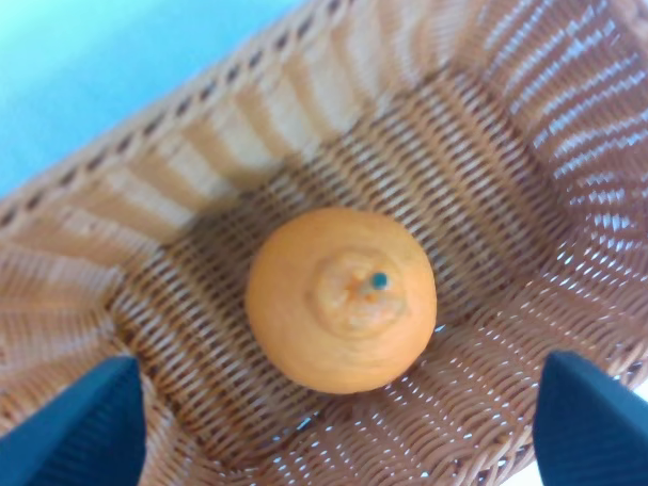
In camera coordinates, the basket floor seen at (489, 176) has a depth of 320 mm.
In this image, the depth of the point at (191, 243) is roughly 314 mm.
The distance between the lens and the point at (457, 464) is 254 mm.
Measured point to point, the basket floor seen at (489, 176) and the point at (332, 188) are 77 mm apart.
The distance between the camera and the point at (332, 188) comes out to 317 mm.
